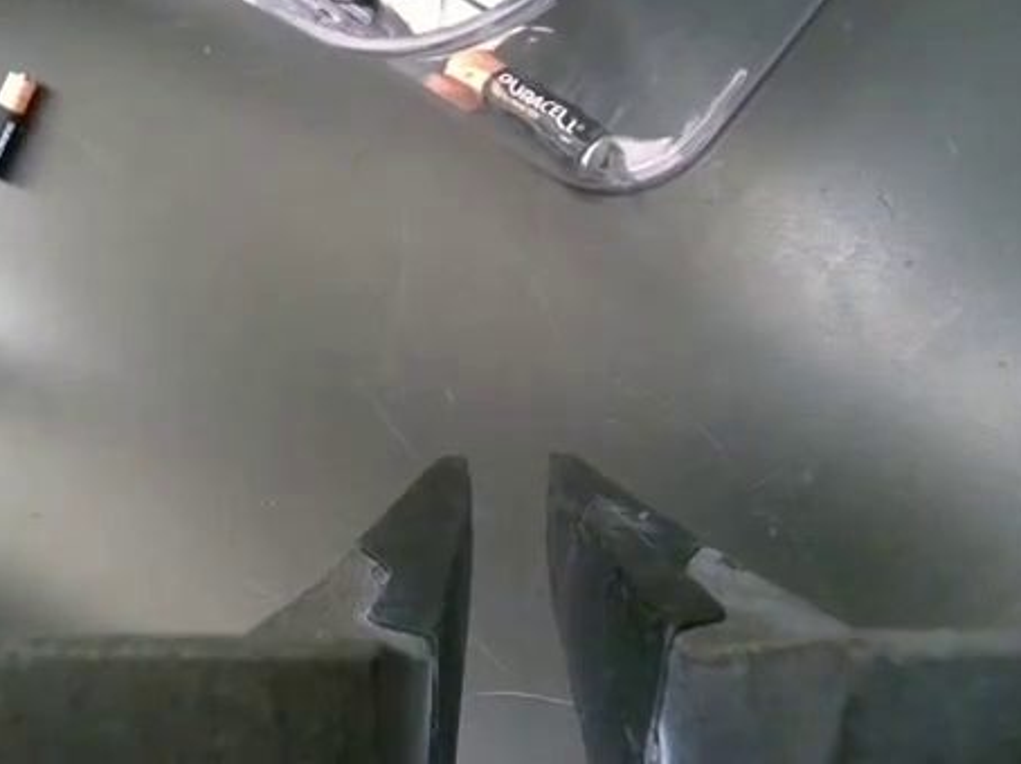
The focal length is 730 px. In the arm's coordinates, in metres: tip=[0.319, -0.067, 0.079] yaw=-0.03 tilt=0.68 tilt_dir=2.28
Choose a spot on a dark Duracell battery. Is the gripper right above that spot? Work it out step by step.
Dark Duracell battery: pixel (1, 135)
Spot straight below the gripper: (626, 474)
Error right in the picture ≈ -0.245 m
Error up in the picture ≈ 0.132 m
Picture right, in the arm's axes = (cos(yaw), sin(yaw)) = (cos(-0.03), sin(-0.03)) = (1.000, -0.030)
Picture up, in the arm's axes = (-sin(yaw), cos(yaw)) = (0.030, 1.000)
Move = error right * picture right + error up * picture up = -0.245 * (1.000, -0.030) + 0.132 * (0.030, 1.000) = (-0.241, 0.139) m
Goal = tip + move = (0.319, -0.067) + (-0.241, 0.139) = (0.078, 0.072) m
Length of the move = sqrt((-0.241)^2 + 0.139^2) = 0.278 m
Lined up (within 0.02 m)? 0.278 >= 0.02, so no
